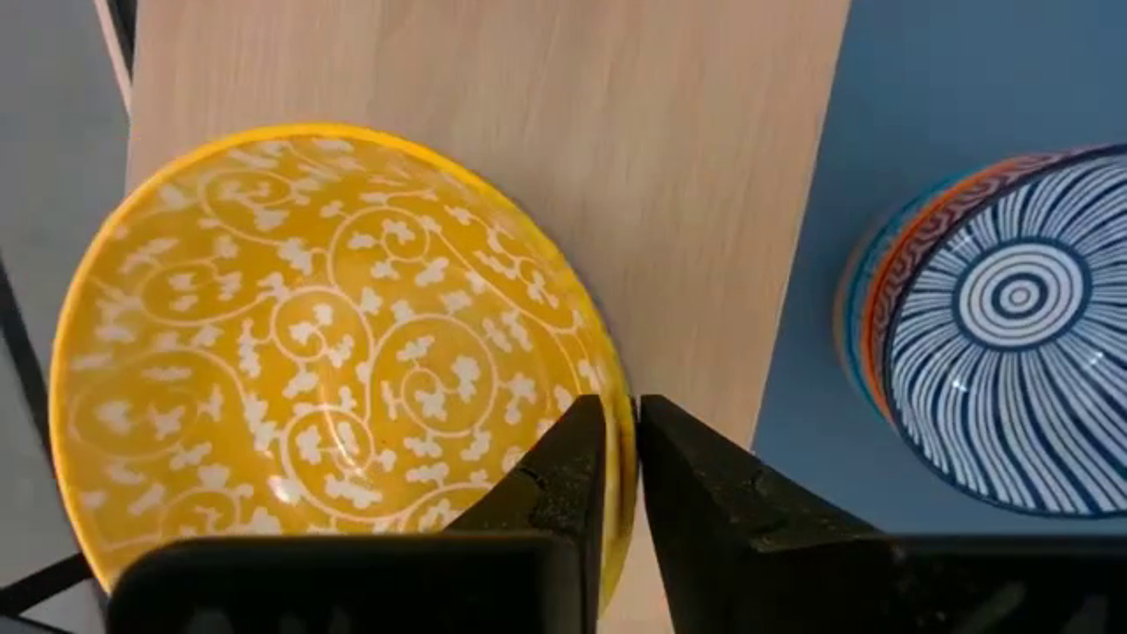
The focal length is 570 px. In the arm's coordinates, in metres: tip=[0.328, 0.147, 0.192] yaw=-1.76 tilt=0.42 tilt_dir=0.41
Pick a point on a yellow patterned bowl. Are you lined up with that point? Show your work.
Yellow patterned bowl: at (317, 353)
Spot straight below the gripper: (645, 394)
Error right in the image: about -0.081 m
Error up in the image: about 0.011 m
Image right, in the arm's axes = (cos(yaw), sin(yaw)) = (cos(-1.76), sin(-1.76)) = (-0.188, -0.982)
Image up, in the arm's axes = (-sin(yaw), cos(yaw)) = (0.982, -0.188)
Move = error right * image right + error up * image up = -0.081 * (-0.188, -0.982) + 0.011 * (0.982, -0.188) = (0.026, 0.077) m
Target = tip + move = (0.328, 0.147) + (0.026, 0.077) = (0.354, 0.224) m
Length of the move = sqrt(0.026^2 + 0.077^2) = 0.081 m
Lined up (within 0.02 m)? 0.081 >= 0.02, so no
